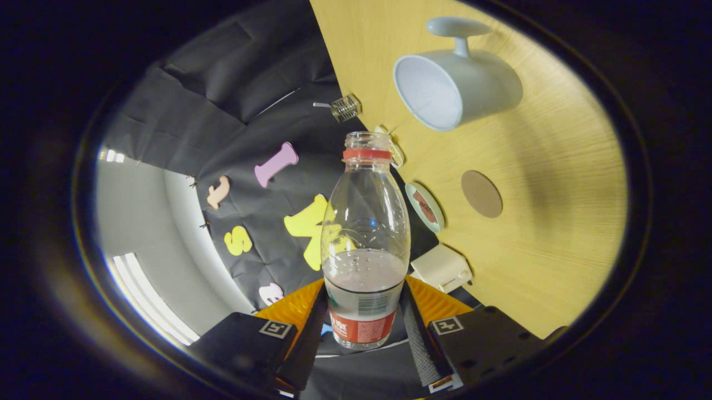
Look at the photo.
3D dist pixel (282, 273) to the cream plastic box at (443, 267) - 86.3 centimeters
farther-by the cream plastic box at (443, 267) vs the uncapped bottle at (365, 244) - 39.6 centimeters
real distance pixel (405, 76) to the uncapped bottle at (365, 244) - 13.5 centimeters
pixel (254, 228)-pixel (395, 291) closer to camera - Pixel (395, 291)
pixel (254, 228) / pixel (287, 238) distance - 23.3 centimeters
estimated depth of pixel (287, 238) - 91.9 centimeters
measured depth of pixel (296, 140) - 88.8 centimeters
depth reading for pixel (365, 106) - 51.5 centimeters
